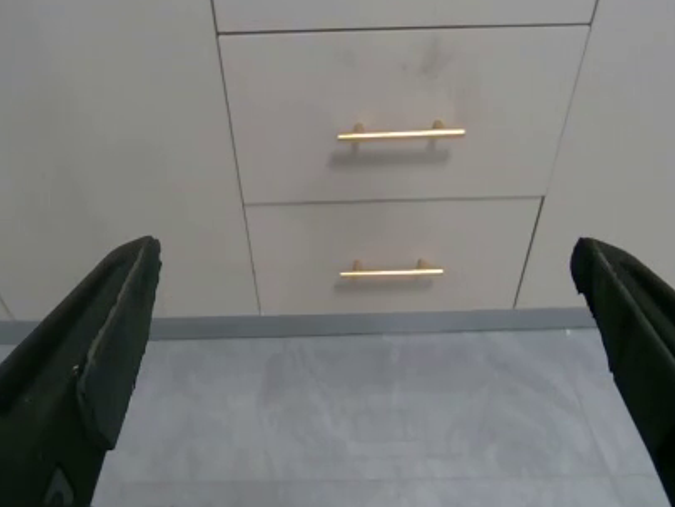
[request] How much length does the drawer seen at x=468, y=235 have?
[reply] around 39.1 cm
